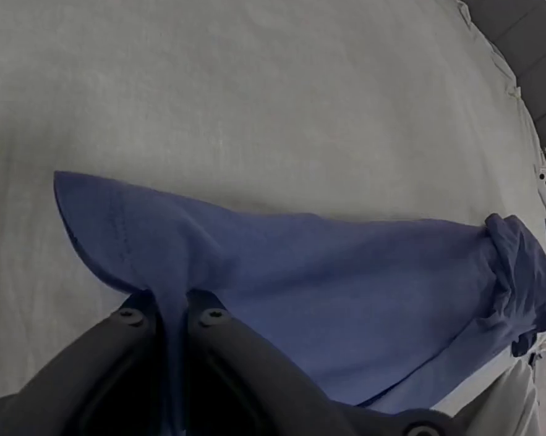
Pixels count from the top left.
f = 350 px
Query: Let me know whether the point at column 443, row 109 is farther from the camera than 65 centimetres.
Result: No.
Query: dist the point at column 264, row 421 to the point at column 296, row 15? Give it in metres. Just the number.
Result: 0.360
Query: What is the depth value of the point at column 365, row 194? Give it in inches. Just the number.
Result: 11.6
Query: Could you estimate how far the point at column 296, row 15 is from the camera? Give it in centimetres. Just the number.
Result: 32.5
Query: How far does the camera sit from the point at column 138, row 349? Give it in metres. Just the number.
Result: 0.082
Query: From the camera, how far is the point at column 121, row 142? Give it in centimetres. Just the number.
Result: 17.4
